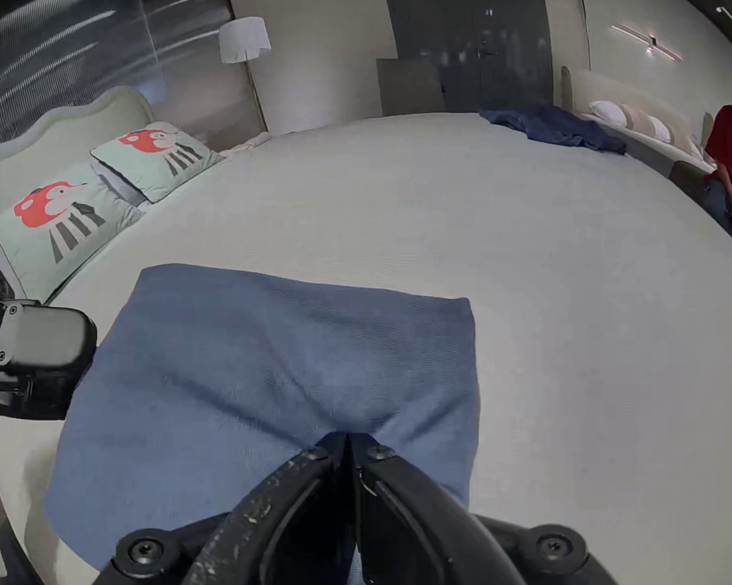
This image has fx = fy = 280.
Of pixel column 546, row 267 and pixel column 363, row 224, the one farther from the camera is pixel column 363, row 224.
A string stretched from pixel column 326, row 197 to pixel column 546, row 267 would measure 263 millimeters.
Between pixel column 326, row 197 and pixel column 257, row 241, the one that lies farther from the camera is pixel column 326, row 197.
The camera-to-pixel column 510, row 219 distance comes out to 242 millimeters.
